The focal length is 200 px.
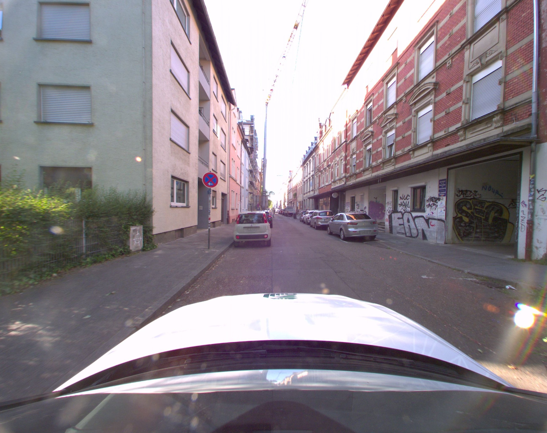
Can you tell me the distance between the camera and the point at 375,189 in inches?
634

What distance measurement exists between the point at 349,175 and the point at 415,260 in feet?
46.4

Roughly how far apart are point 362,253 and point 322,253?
165 centimetres

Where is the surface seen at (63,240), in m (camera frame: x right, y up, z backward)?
(-4.47, -0.53, -4.28)

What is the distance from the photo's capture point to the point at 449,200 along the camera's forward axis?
8993 mm

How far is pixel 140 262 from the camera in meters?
5.37

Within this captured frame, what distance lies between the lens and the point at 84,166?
7162 mm

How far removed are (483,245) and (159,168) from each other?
13296 millimetres

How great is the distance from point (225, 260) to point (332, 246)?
4.58 meters

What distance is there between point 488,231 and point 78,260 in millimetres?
14689

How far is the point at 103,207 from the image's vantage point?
5504 mm

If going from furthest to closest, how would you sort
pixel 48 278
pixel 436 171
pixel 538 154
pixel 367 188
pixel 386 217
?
pixel 367 188 > pixel 386 217 > pixel 436 171 > pixel 538 154 > pixel 48 278

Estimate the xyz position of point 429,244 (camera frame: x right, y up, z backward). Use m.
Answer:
(6.85, -1.30, -9.21)

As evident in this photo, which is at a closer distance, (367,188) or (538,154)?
(538,154)

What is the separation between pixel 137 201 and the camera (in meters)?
7.17

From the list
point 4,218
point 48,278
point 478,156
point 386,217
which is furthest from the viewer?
point 386,217

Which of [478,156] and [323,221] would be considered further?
[323,221]

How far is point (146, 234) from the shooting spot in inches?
282

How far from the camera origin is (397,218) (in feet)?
41.0

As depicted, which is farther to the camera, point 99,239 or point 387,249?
point 387,249

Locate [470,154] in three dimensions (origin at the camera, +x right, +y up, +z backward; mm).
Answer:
(6774, 2096, -7189)

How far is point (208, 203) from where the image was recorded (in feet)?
46.8

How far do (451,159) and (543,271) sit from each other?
4.47m
